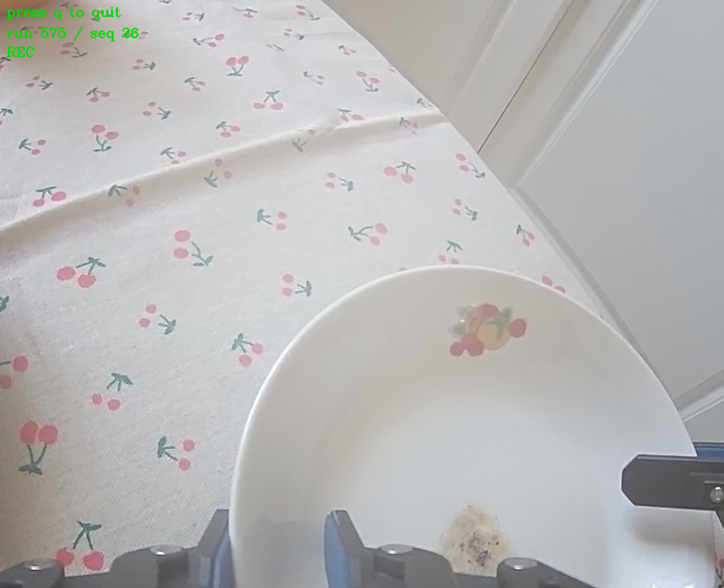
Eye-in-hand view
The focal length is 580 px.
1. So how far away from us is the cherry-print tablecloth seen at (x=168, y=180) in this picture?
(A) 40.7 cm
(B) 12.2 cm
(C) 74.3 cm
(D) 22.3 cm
D
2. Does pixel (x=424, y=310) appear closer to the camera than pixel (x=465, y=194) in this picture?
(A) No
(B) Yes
B
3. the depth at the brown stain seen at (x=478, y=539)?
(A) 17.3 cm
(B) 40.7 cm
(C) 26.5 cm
A
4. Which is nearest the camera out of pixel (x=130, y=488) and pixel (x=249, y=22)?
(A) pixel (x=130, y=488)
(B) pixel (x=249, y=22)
A
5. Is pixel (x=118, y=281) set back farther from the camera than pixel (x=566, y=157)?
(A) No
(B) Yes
A
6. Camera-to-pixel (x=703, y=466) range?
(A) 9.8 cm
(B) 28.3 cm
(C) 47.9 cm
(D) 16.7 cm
D
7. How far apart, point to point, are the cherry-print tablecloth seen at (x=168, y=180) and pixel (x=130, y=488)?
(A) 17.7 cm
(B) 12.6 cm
B
